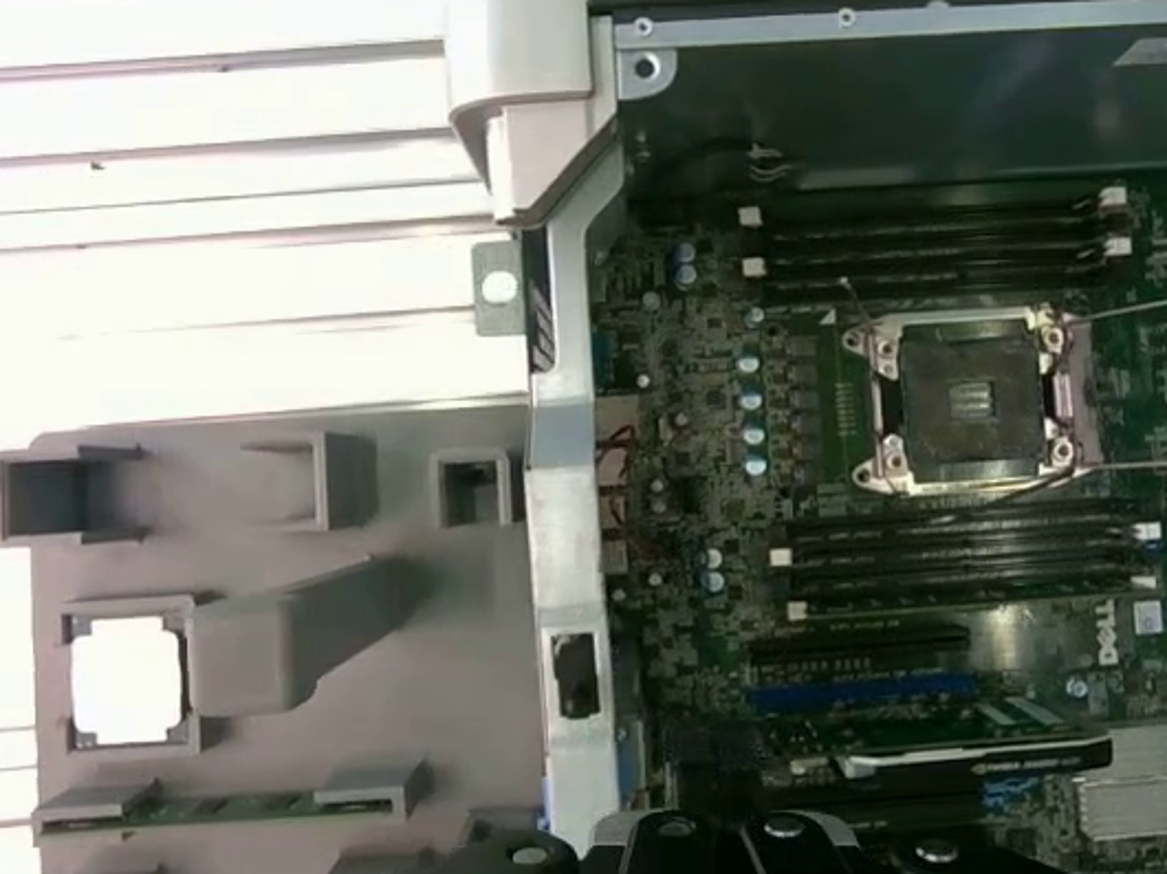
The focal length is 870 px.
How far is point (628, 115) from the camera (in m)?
0.22
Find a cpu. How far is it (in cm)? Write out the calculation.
Position in the image: (126, 683)
Endpoints: (127, 619), (127, 745)
Apparent size = 745 - 619 = 126 px
True size ≈ 5.0 cm
Distance = focal length * true size / apparent size = 870 * 5.0 / 126 = 34.5 cm
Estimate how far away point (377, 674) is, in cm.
36.2
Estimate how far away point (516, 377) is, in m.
0.37
